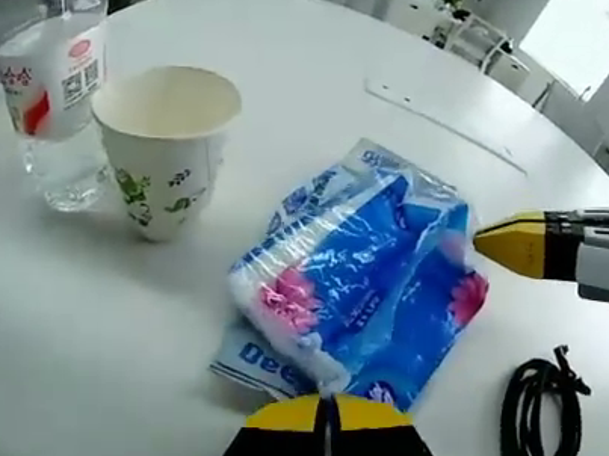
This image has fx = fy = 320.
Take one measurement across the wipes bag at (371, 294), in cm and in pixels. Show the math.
Physical size ≈ 12.3 cm
Edges: (271, 223), (448, 349)
Apparent size = √((448 − 271)² + (349 − 223)²) = 217 px
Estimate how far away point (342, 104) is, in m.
0.320
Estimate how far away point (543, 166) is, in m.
0.493
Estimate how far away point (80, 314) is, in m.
0.125
